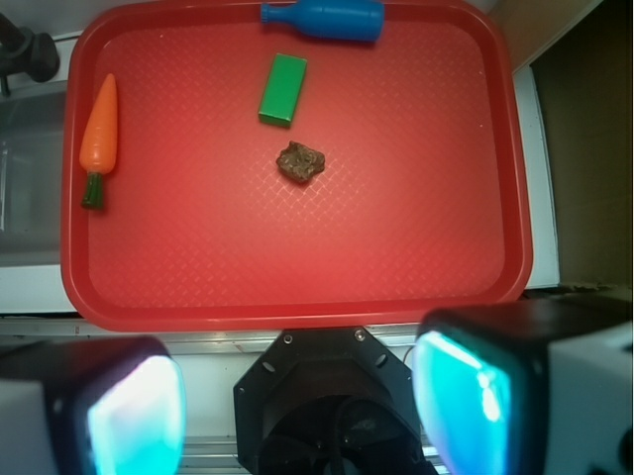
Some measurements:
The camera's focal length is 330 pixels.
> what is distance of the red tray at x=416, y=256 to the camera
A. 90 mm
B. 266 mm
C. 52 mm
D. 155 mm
B
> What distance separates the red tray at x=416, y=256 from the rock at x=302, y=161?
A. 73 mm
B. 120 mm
B
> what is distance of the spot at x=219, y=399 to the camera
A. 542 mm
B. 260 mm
B
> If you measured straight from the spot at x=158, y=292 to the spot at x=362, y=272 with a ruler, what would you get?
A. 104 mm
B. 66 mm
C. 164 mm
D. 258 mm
C
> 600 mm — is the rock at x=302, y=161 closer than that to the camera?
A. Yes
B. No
A
